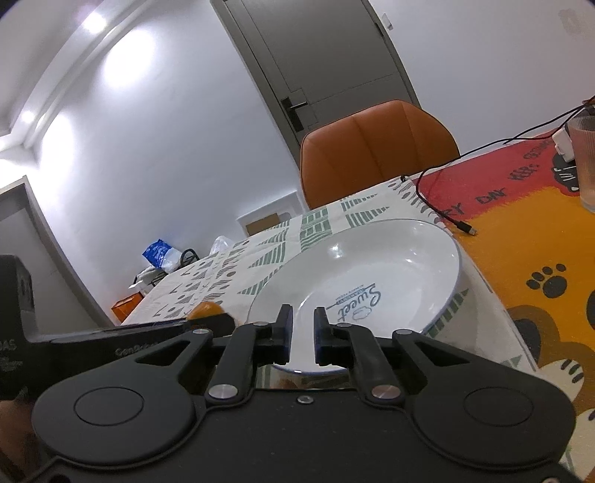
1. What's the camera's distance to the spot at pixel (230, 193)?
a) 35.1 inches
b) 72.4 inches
b
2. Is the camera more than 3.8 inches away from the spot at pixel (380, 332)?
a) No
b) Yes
b
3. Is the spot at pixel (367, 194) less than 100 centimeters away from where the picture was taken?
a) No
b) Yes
b
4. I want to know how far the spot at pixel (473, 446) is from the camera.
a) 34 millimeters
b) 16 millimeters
a
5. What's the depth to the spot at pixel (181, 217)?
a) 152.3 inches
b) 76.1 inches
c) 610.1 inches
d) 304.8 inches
b
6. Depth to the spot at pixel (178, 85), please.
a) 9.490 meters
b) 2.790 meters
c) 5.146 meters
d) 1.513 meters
d
